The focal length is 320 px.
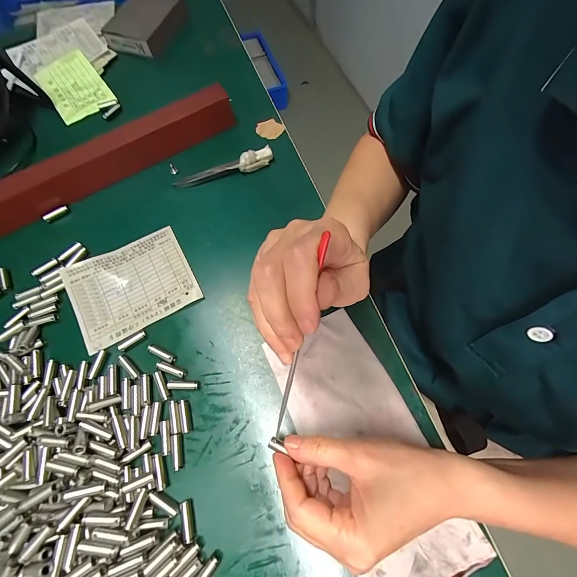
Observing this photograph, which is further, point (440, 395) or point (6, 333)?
point (440, 395)

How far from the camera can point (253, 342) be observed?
0.916ft

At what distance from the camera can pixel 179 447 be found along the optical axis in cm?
24.6

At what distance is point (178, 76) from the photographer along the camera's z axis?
0.442 metres

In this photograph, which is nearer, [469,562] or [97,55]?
[469,562]

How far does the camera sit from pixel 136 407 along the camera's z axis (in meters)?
0.257

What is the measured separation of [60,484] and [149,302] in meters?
0.146

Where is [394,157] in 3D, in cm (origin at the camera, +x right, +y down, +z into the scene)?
(9.9, -12.2, 29.9)

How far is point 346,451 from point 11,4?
1759 millimetres

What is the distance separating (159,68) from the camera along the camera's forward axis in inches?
16.96

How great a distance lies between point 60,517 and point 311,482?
176 millimetres

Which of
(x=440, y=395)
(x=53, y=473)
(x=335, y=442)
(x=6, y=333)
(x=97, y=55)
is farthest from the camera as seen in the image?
(x=97, y=55)

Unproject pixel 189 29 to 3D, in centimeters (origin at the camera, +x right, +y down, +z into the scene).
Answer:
(-13.7, -35.9, 44.6)

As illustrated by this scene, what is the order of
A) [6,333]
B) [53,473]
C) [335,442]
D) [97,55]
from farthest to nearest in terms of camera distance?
1. [97,55]
2. [6,333]
3. [53,473]
4. [335,442]

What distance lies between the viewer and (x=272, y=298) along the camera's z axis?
15.9cm

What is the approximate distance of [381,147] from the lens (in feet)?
1.070

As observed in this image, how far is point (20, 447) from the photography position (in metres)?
0.237

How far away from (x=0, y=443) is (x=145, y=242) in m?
0.195

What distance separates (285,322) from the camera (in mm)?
162

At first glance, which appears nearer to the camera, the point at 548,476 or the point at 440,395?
the point at 548,476

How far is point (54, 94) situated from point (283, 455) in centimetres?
48.2

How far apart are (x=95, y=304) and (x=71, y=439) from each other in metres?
0.113

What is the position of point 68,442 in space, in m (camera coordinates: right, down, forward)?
(-0.163, 0.114, 0.238)
